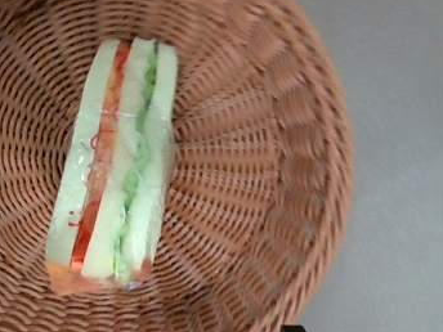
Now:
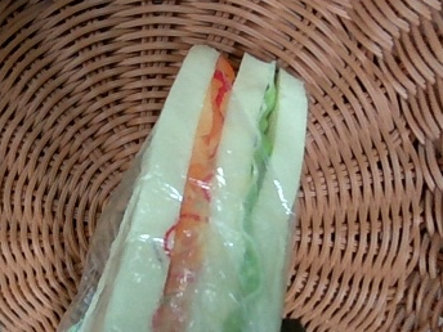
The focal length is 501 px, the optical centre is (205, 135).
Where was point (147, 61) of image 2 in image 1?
[82, 57]
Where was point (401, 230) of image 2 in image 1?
[264, 131]
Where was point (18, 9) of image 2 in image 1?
out of view
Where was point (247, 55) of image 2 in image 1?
[137, 39]
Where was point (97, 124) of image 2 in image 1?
[60, 104]
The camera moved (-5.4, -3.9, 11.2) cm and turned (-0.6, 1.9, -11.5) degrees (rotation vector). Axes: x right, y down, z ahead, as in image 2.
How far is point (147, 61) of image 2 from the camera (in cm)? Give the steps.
Match in image 1: (82, 57)
Lens distortion: small
With the camera's turn undone = (82, 57) rotated by (0.6, -1.9, 11.5) degrees = (83, 26)
Shift in x = 83 - 147 = -64 px
Pixels from centre = 83 - 205 = -122 px
Depth = (focal length * move right - pixels from centre * move ahead) / shift = (501 * (-5.4) - (-122) * 11.2) / (-64) = (-2705.4 - (-1366.4)) / (-64) = -1339 / (-64) = 20.9 cm
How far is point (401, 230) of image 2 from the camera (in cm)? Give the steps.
Match in image 1: (264, 131)
Lens distortion: small
With the camera's turn undone = (264, 131) rotated by (0.6, -1.9, 11.5) degrees = (247, 136)
Shift in x = 247 - 401 = -154 px
Pixels from centre = 247 - 205 = 42 px
Depth = (focal length * move right - pixels from centre * move ahead) / shift = (501 * (-5.4) - 42 * 11.2) / (-154) = (-2705.4 - 470.4) / (-154) = -3175.8 / (-154) = 20.6 cm
